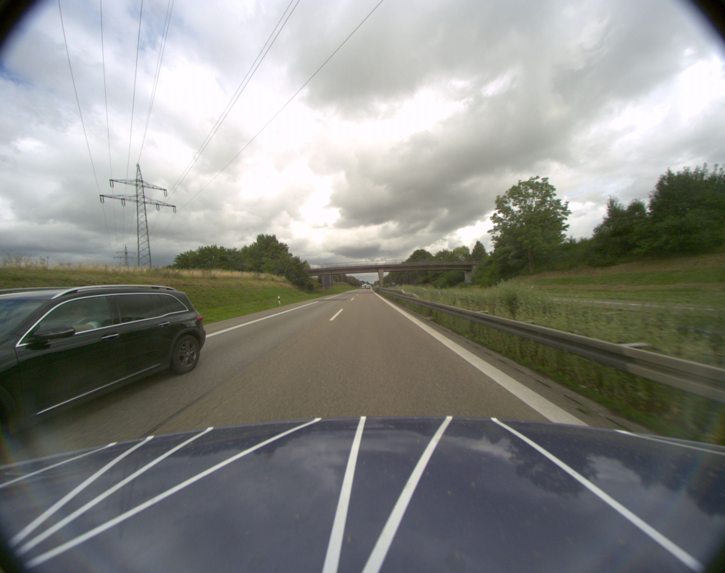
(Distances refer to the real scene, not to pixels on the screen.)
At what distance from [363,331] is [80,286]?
13202 millimetres

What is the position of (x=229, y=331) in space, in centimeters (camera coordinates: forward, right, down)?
(1069, -566, 175)

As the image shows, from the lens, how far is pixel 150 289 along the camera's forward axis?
597 inches

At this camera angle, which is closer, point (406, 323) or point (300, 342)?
point (300, 342)

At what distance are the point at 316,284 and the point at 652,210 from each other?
70.4m

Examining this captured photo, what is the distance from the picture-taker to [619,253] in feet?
74.1

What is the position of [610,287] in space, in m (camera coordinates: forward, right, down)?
(20.60, 19.94, -0.15)

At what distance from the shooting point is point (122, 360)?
353 cm

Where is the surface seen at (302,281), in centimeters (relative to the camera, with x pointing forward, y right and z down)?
(5664, -1372, -168)

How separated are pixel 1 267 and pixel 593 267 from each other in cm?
3987

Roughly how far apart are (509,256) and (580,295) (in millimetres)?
17401

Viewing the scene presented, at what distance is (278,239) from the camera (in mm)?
57676

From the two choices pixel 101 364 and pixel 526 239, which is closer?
pixel 101 364

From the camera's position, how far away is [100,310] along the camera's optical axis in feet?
11.3

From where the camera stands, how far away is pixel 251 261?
54.0m

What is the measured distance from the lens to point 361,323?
11756 mm

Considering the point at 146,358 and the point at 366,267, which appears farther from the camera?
the point at 366,267

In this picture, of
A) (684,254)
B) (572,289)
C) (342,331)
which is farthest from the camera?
(572,289)

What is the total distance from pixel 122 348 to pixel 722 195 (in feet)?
101

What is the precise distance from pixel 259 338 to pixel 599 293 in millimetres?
26068

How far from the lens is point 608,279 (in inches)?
848

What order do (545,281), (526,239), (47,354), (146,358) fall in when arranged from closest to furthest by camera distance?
(47,354) < (146,358) < (545,281) < (526,239)

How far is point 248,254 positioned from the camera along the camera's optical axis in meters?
53.6
